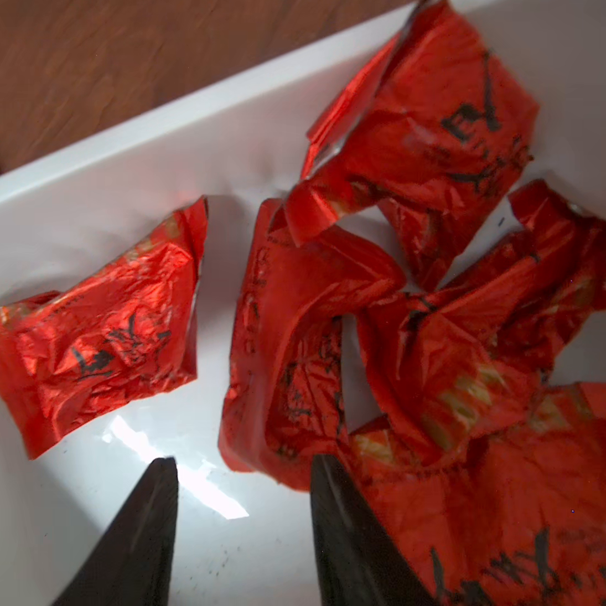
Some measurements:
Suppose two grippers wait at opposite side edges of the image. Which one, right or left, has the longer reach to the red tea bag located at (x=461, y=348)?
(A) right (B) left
B
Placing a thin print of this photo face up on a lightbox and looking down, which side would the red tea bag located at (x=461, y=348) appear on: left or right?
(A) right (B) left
A
